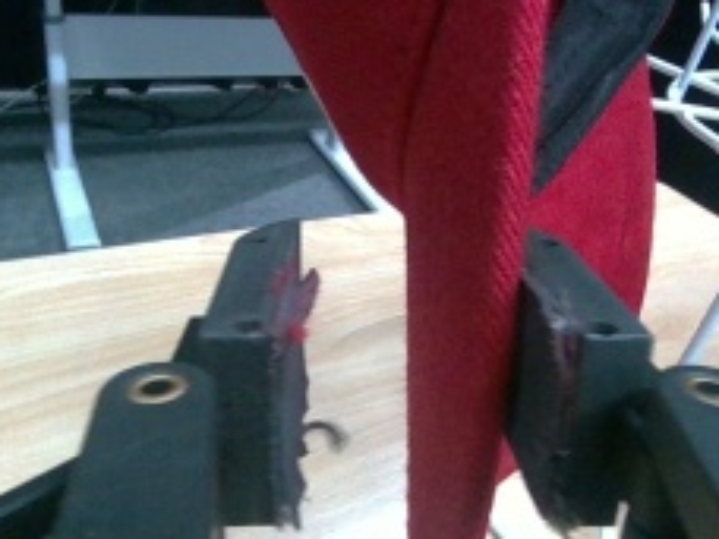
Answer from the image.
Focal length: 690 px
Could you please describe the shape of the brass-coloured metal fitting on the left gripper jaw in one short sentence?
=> It is a round ring.
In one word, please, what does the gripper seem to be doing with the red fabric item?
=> Grasping
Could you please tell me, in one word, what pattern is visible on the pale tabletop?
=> Woodgrain
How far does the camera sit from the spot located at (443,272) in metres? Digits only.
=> 0.09
